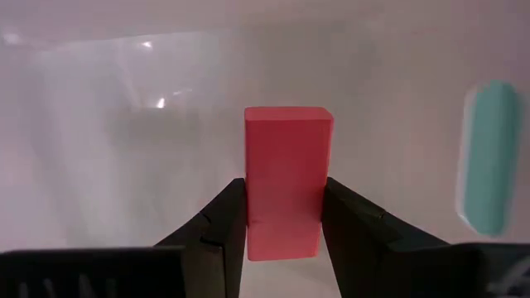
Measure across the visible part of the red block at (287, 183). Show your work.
Physical size ≈ 2.7 cm
Opposite edges: (246, 183), (325, 183)
Apparent size = 325 - 246 = 79 px
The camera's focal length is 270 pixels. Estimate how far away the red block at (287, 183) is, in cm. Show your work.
Distance = focal length * physical size / apparent size = 270 * 2.7 / 79 = 9.2 cm
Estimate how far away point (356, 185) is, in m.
0.15
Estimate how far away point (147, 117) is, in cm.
13.2
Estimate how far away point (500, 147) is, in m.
0.16
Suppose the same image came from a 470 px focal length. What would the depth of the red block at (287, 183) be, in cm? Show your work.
Distance = focal length * physical size / apparent size = 470 * 2.7 / 79 = 16.1 cm
